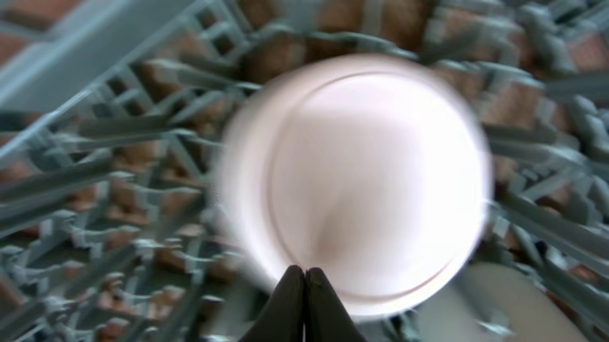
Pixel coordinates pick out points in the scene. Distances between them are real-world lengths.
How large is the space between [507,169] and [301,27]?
154mm

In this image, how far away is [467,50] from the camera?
0.573 feet

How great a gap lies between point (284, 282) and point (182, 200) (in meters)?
0.153

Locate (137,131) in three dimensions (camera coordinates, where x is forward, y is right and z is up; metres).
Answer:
(0.184, -0.101, 0.024)

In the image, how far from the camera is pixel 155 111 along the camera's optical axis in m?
0.195

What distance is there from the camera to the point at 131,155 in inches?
8.28

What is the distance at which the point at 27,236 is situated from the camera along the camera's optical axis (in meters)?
0.224

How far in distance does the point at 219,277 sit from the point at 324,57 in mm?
169

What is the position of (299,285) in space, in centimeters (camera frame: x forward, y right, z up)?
(7.9, -0.2, -2.9)

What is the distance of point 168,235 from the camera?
212 mm

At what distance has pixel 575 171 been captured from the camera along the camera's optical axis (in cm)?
18.6

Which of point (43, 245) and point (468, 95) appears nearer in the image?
point (468, 95)

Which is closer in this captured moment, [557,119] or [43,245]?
[557,119]

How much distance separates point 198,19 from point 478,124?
0.181 meters

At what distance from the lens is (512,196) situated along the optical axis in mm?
193

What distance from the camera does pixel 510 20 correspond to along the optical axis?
17.5 centimetres
